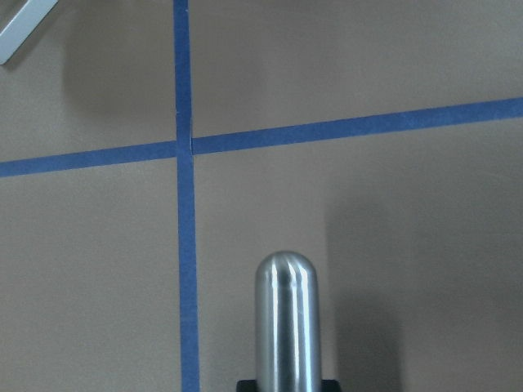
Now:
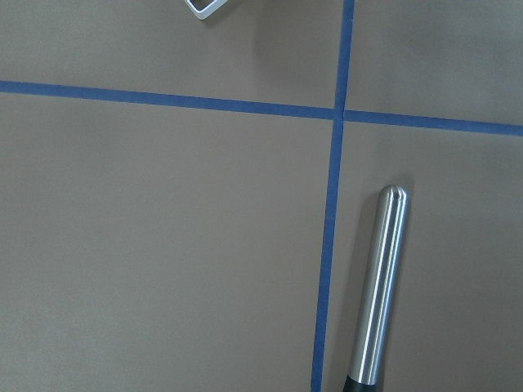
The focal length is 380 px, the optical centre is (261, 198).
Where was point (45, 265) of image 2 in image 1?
out of view
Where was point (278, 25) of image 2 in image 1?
[91, 46]
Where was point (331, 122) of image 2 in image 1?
[174, 160]
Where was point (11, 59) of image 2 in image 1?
out of view
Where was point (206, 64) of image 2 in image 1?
[6, 118]
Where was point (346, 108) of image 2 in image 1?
[194, 135]
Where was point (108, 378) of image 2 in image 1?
out of view
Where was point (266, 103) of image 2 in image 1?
[82, 152]
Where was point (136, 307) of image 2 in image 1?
out of view
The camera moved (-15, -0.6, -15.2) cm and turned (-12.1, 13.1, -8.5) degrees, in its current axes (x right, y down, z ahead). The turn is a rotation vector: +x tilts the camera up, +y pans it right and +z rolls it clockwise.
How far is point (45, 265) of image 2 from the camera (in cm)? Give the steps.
Same point in image 1: out of view, so can't triangulate
Depth ≈ 33.8 cm
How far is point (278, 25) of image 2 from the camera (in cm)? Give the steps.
Same point in image 1: (91, 46)
Lens distortion: small
Without the rotation = (91, 46) rotated by (12.1, -13.1, 8.5) degrees = (-22, -131)
Parallax in x = -22 - 278 = -300 px
Pixels from centre = -22 - 261 = -283 px
Depth = (focal length * move right - pixels from centre * move ahead) / parallax = (380 * (-15) - (-283) * (-15.2)) / (-300) = (-5700 - 4301.6) / (-300) = -10001.6 / (-300) = 33.3 cm
